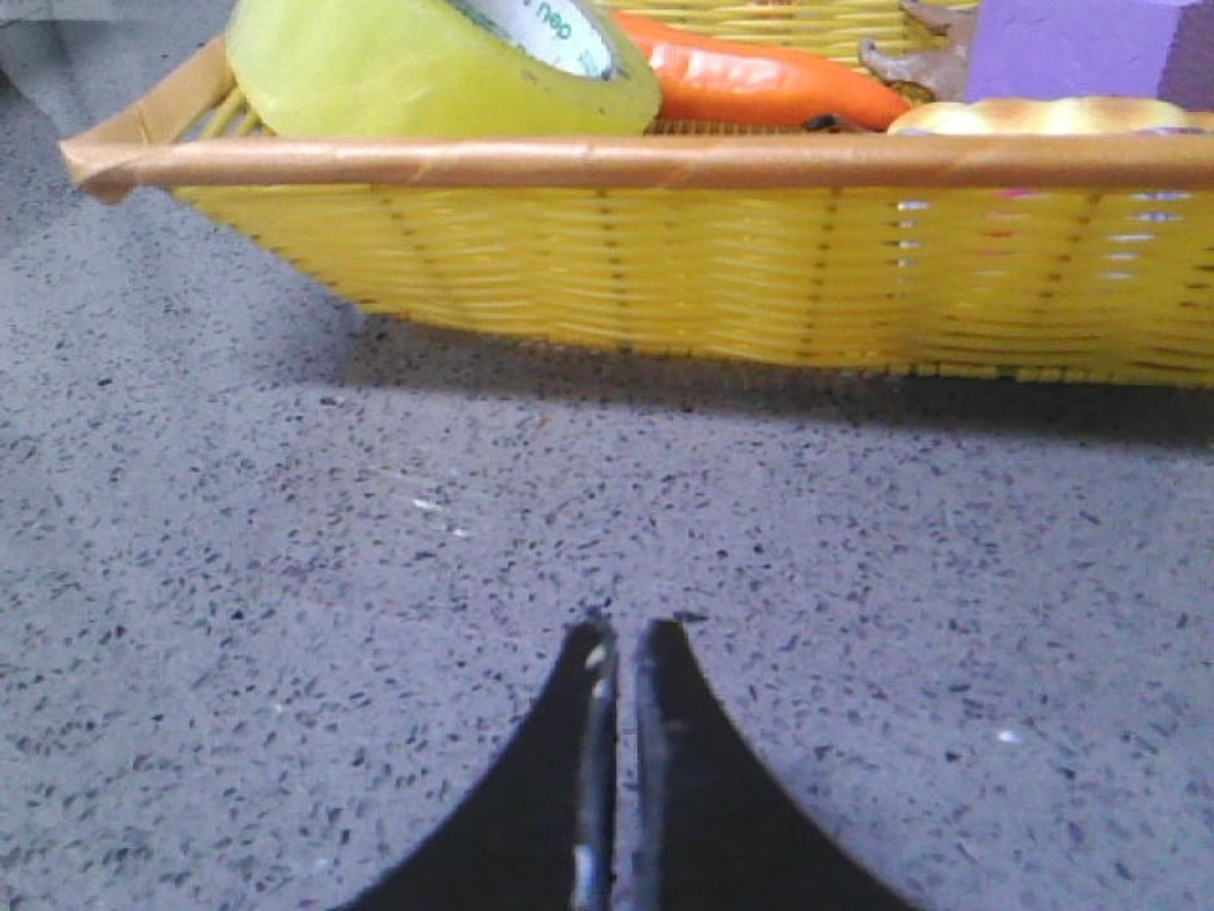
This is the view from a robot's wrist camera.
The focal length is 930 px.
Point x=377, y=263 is 3.3 cm above the countertop.
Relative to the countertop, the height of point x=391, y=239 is 4.3 cm.
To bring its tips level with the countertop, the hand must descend 3.8 cm.
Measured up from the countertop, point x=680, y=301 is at 2.8 cm.
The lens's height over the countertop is 13.5 cm.
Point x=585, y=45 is 5.6 cm above the countertop.
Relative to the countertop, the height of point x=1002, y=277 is 4.3 cm.
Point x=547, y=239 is 4.6 cm above the countertop.
